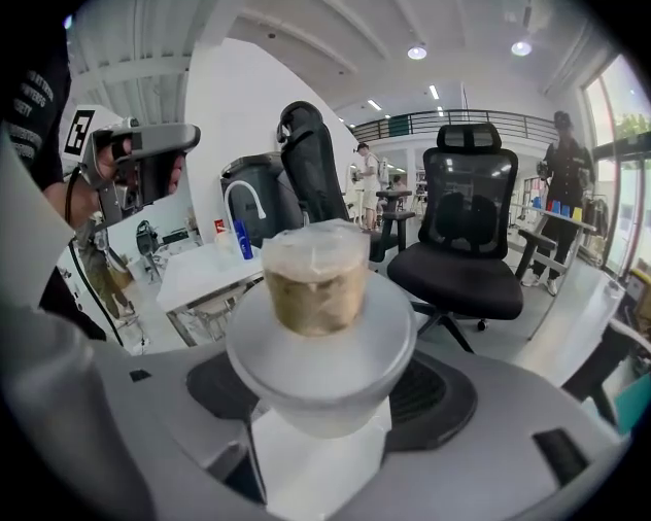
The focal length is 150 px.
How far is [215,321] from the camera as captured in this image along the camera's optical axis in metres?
1.081

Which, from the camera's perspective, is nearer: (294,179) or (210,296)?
(210,296)

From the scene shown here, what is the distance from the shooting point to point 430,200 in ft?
2.435

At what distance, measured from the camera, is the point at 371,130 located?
4696 millimetres

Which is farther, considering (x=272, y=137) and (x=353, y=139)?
(x=353, y=139)

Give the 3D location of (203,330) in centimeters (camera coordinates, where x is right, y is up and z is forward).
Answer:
(-113.7, -64.9, 116.3)

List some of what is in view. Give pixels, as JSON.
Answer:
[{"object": "bottle", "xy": [318, 294]}]

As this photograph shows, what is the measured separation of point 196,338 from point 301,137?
1694 millimetres

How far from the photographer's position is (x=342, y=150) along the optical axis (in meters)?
3.065

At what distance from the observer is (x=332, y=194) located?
0.632 metres

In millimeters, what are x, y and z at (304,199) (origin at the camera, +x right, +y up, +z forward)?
(-114, 328, 795)

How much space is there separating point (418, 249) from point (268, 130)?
258.7 centimetres

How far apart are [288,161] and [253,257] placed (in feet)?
1.856

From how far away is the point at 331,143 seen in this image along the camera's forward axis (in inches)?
19.44

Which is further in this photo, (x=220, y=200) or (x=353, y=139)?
(x=353, y=139)

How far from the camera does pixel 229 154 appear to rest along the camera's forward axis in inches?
49.84

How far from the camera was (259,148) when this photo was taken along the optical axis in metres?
1.820

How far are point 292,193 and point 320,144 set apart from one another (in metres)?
0.570
